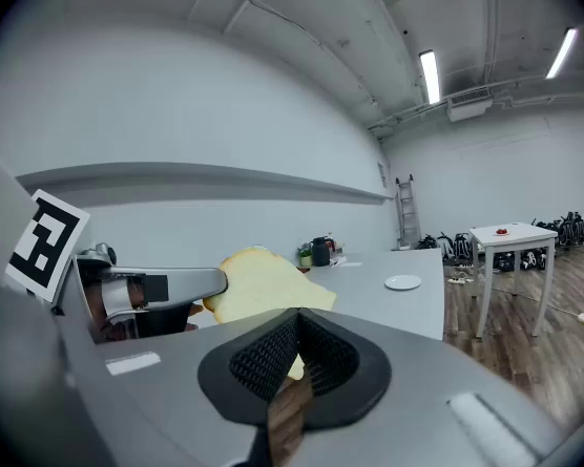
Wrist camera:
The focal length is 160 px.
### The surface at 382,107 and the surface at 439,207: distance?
2.36 m

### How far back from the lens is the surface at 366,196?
2.32 m

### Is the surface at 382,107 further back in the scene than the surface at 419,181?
No

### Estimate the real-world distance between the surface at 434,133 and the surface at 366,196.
2.51 m

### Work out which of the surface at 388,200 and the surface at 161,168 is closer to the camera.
The surface at 161,168

